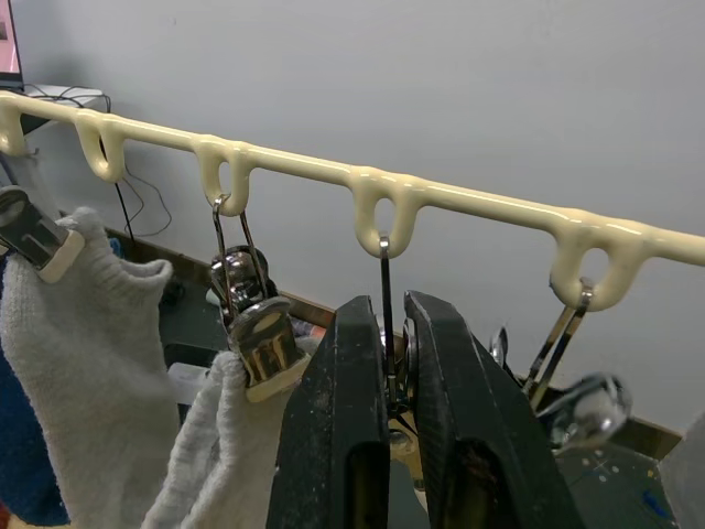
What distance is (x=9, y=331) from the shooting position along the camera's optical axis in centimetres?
14.9

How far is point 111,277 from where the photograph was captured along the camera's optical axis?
0.184 meters

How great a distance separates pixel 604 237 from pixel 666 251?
15 millimetres

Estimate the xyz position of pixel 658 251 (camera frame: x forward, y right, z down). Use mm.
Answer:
(103, 75, -2)

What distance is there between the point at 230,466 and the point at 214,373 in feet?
0.098

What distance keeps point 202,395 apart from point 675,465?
3.608 feet

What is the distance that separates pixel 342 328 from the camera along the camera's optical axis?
0.081 metres

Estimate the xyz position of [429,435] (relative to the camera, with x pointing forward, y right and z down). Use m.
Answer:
(0.072, 0.013, 0.029)

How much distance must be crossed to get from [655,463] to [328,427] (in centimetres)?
123.6

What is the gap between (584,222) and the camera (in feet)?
0.345

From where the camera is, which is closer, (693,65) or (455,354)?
(455,354)

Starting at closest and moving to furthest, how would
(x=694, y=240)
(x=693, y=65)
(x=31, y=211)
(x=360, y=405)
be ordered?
(x=360, y=405) < (x=694, y=240) < (x=31, y=211) < (x=693, y=65)

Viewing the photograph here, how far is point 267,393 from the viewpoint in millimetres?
130

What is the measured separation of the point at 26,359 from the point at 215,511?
89mm

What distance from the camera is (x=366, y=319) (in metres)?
0.085

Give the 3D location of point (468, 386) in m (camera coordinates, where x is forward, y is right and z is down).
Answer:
(0.068, 0.019, 0.020)

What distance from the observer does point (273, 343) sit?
0.420ft

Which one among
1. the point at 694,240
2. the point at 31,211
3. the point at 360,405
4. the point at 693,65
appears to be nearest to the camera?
the point at 360,405

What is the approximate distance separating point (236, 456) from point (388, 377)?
0.233ft

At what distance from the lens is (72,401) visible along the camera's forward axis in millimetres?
170

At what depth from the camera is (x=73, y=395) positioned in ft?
0.559

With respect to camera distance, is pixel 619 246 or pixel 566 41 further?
pixel 566 41

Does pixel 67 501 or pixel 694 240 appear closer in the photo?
pixel 694 240
